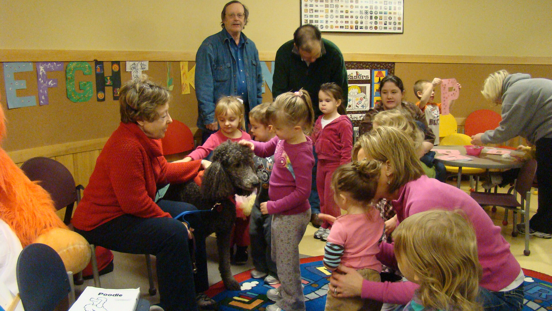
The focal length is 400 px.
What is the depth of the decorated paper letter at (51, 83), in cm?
330.3
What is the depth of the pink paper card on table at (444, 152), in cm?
399.8
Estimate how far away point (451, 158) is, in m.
3.71
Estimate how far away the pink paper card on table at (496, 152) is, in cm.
388.7
